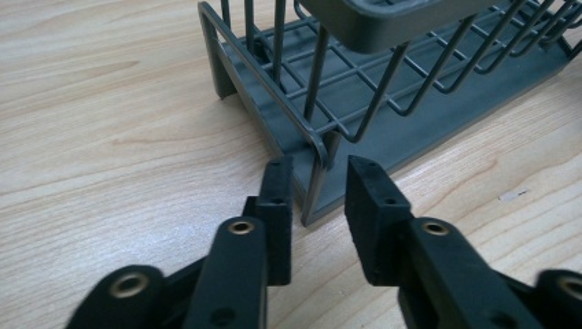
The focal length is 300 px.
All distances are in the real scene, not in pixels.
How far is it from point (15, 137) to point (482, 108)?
253mm

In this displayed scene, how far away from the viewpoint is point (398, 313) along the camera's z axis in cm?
12.7

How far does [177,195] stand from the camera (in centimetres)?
14.2

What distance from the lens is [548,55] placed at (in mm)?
203

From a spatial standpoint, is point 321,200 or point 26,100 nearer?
point 321,200

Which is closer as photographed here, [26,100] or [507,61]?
[26,100]

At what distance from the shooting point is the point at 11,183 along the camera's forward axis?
13.7 centimetres

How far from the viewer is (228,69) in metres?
0.139

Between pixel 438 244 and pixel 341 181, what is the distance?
0.068 m

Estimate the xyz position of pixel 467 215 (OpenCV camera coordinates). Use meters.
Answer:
(0.091, 0.026, 0.152)

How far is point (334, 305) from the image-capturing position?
126 millimetres

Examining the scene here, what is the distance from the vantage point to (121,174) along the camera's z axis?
145mm

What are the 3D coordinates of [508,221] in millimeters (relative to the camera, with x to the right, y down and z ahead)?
(112, 29, 152)

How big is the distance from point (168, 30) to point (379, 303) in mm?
209

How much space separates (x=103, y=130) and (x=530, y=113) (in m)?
0.259

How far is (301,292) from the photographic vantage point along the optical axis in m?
0.127

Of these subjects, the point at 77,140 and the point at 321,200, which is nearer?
the point at 321,200
